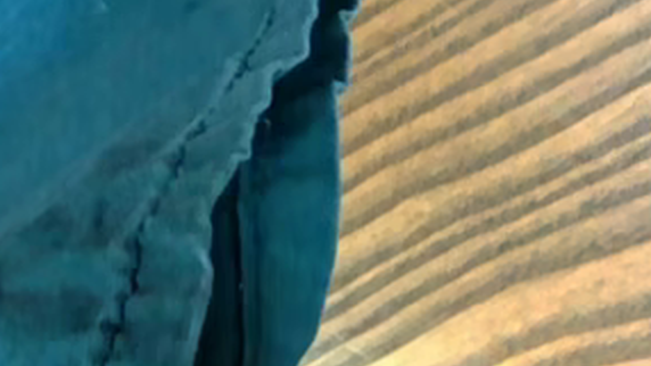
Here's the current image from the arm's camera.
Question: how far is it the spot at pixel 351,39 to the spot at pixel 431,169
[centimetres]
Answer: Best guess: 3.6 centimetres.

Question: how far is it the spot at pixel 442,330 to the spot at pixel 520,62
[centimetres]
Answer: Best guess: 6.6 centimetres.

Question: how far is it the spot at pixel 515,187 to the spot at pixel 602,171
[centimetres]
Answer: Best guess: 1.8 centimetres.

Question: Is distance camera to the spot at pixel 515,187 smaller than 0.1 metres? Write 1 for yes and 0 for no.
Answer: 0

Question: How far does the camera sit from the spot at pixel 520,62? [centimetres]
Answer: 17.7 centimetres or so.

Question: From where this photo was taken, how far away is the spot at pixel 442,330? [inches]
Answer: It's roughly 7.5 inches from the lens.

